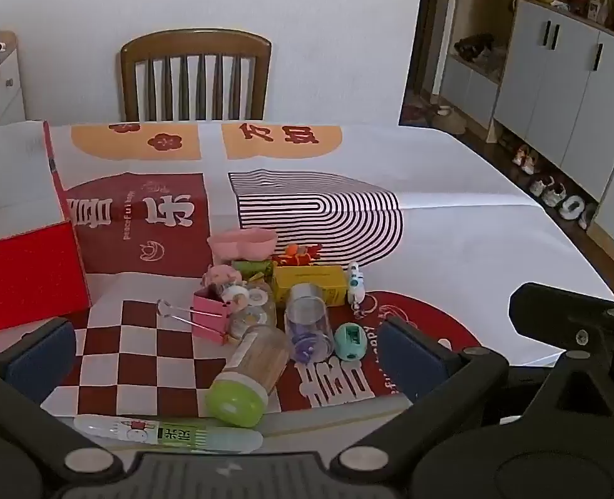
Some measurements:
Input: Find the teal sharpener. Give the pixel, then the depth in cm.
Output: [350, 341], 42 centimetres
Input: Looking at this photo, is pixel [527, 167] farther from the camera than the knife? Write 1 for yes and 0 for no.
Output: This image doesn't seem to have a knife in it.
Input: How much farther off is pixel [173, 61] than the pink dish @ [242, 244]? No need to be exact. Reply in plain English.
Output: With the pink dish @ [242, 244] set to zero depth, pixel [173, 61] sits at 79 centimetres.
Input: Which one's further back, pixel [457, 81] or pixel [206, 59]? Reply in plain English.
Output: Looking at pixel [457, 81] and pixel [206, 59], the one further back is pixel [457, 81].
